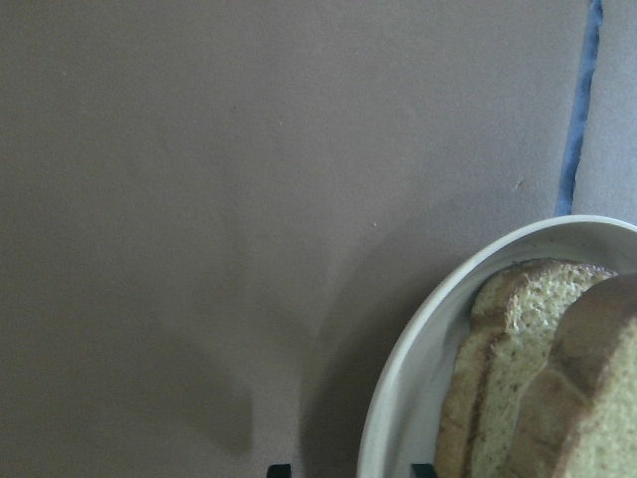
Depth-wise, which is further back, the point at (104, 99) or the point at (447, 79)?
Answer:
point at (447, 79)
Checking: how far is the point at (435, 299) from my camera right now? (Unit: centimeters) Round it.
Answer:
16
How far is the point at (447, 79) from the point at (402, 127)? (Unit: centimeters) Round it.
Answer:
3
At what distance from the camera does the point at (402, 127) appear? (Unit: centimeters) Round it.
Answer:
19
What depth would a depth sensor at the camera report for the point at (209, 47)? (Unit: centimeters) Round it.
Answer:
16
What is the distance between the camera and the point at (284, 416)? (Unit: centimeters) Round it.
Answer:
17
Give the depth of the point at (150, 283) relative to the camera. (Unit: centimeters) Round it.
Answer:
16
